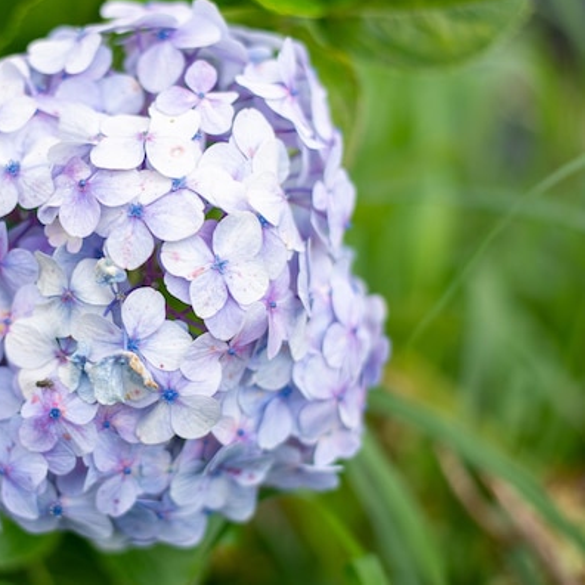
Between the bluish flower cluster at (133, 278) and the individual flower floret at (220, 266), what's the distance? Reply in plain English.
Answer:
The segment joining the bluish flower cluster at (133, 278) and the individual flower floret at (220, 266) has a length of 2.8 cm.
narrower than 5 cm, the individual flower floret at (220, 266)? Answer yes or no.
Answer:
Yes
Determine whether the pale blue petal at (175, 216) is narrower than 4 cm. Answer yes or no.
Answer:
Yes
